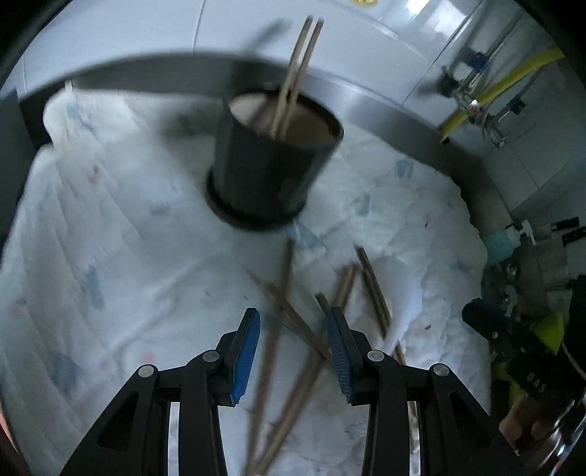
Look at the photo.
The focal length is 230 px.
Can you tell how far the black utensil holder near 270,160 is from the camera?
approximately 6 in
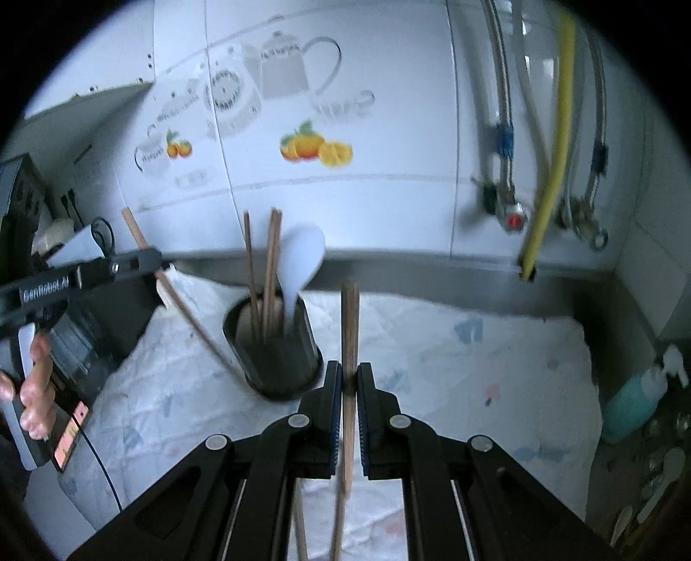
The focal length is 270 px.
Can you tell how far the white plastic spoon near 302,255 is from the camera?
approximately 12 in
